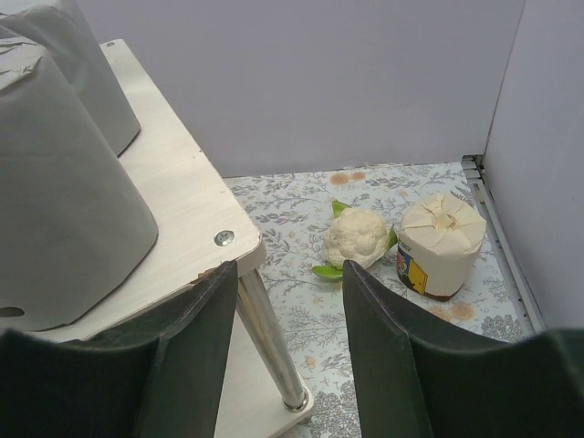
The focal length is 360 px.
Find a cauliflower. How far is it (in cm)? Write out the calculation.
Pixel: (358, 236)
Edges: (324, 238), (389, 238)
Size in pixels = 389 - 324 = 65 px
Actual size: about 10.2 cm
Distance = focal length * actual size / size in pixels = 360 * 10.2 / 65 = 56.5 cm
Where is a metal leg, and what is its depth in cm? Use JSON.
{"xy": [254, 306], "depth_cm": 24.7}
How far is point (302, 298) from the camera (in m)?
0.576
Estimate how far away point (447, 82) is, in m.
0.651
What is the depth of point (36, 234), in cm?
14.8
